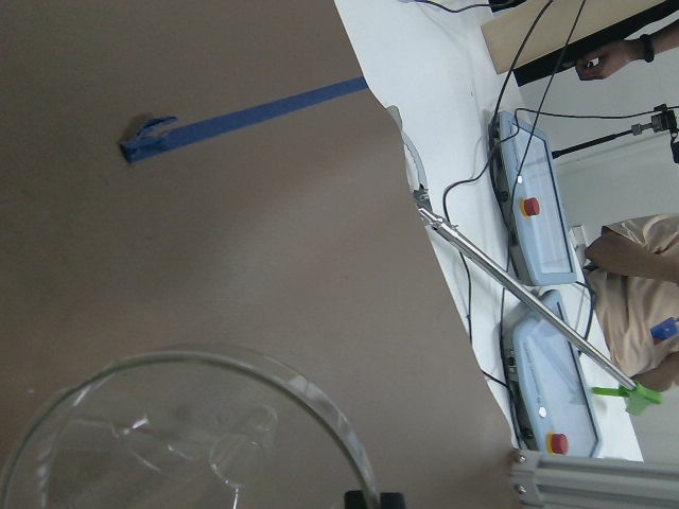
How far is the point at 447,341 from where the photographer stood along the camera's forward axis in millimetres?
417

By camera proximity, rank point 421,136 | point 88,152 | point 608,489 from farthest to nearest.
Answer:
point 421,136 → point 608,489 → point 88,152

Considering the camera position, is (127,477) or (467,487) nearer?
(127,477)

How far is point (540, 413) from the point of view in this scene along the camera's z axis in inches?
27.74

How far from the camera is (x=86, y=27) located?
233 millimetres

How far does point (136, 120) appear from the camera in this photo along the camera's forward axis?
0.244 meters

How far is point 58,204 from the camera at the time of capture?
0.211 meters

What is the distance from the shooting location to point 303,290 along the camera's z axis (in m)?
0.307

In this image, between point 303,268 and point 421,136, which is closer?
point 303,268

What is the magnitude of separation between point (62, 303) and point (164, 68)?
13.4 centimetres

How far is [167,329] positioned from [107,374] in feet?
0.119

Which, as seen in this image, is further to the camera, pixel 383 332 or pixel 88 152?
pixel 383 332

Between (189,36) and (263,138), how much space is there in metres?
0.069

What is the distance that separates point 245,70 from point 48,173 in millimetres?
139

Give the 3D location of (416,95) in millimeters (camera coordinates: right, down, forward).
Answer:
(104, -217, 666)

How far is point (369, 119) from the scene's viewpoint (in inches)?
15.36

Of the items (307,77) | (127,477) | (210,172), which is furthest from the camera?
(307,77)

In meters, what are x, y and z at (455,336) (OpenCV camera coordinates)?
(0.101, 0.070, 0.428)

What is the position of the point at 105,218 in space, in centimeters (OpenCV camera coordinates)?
(-10.7, -1.7, 22.5)

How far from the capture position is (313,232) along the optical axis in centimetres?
32.2

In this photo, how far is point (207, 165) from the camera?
27.1 cm

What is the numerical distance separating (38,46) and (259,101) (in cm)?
12.4

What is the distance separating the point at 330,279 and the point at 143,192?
133 millimetres
